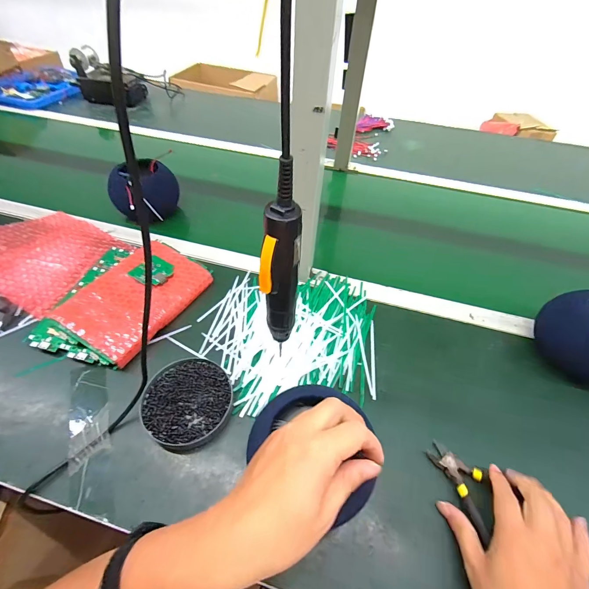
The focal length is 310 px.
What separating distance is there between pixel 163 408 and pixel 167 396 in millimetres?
16

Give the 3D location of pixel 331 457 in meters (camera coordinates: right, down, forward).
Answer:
(0.026, 0.117, 0.225)

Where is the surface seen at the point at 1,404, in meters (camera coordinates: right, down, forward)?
(-0.385, 0.144, 0.413)

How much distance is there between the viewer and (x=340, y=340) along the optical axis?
1.595 ft

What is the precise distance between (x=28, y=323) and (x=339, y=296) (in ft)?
1.627

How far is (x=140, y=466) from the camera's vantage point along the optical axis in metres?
0.370

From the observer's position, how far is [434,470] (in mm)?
376

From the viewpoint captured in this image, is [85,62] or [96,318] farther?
[85,62]

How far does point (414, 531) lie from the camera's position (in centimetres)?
34.2

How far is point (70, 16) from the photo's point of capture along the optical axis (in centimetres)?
127.1

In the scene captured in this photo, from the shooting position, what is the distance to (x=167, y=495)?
35.3cm

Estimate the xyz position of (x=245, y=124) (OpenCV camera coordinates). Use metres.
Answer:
(-0.230, -0.790, 1.465)

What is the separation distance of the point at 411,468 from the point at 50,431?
1.463ft

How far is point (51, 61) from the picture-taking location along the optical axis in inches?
48.19

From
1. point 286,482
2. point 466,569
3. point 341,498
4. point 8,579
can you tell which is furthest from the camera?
point 8,579

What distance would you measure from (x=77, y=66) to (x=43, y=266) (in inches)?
33.83

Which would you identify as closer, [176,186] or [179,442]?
[179,442]

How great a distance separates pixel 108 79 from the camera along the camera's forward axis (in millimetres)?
1082

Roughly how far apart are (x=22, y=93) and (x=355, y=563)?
1574 millimetres

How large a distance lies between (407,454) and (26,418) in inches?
18.96

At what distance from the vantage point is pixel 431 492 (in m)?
0.361

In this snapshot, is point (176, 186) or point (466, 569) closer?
point (466, 569)

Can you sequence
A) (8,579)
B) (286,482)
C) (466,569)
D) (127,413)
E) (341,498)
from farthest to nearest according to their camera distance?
(8,579), (127,413), (466,569), (341,498), (286,482)
